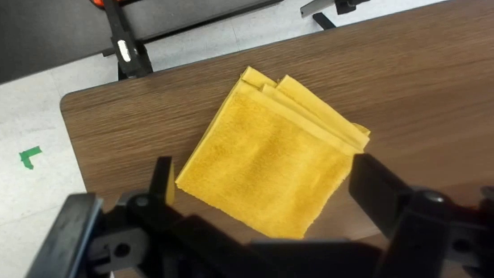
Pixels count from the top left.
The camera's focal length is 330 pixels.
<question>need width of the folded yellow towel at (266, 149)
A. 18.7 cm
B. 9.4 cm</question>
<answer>A</answer>
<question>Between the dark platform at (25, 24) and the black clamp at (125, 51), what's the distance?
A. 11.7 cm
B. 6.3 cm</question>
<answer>A</answer>
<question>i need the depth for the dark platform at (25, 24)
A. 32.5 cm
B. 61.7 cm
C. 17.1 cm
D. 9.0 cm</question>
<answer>A</answer>
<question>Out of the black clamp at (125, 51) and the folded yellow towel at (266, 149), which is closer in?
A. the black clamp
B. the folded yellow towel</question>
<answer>A</answer>
